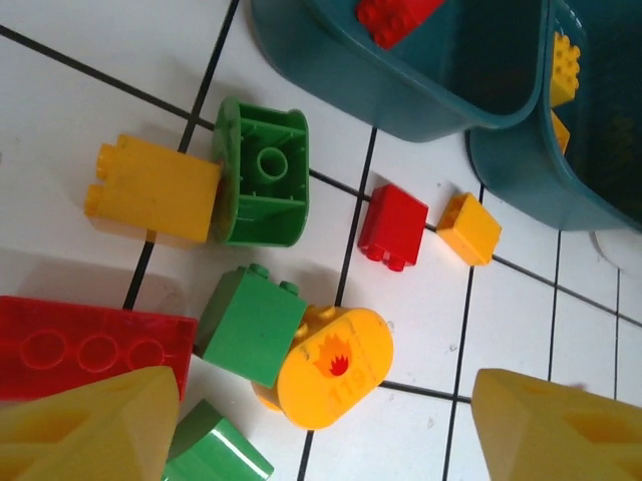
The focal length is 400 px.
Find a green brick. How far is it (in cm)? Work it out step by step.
Location: (251, 318)
Edges: (228, 370), (268, 279)
Size in the image = √((268 - 228)² + (370 - 279)²) = 99 px
Physical size ≈ 3.8 cm
Depth = focal length × physical size / size in the image = 400 × 3.8 / 99 = 15.4 cm
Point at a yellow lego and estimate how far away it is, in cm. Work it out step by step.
Location: (468, 229)
Edges: (448, 207), (493, 252)
Size in the image = √((493 - 448)² + (252 - 207)²) = 64 px
Physical size ≈ 4.2 cm
Depth = focal length × physical size / size in the image = 400 × 4.2 / 64 = 26.2 cm
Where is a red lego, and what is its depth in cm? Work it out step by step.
Location: (395, 217)
Edges: (384, 261), (405, 192)
Size in the image = √((405 - 384)² + (261 - 192)²) = 72 px
Physical size ≈ 4.1 cm
Depth = focal length × physical size / size in the image = 400 × 4.1 / 72 = 22.8 cm
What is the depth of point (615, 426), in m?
0.07
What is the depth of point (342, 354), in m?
0.18
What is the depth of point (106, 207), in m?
0.14
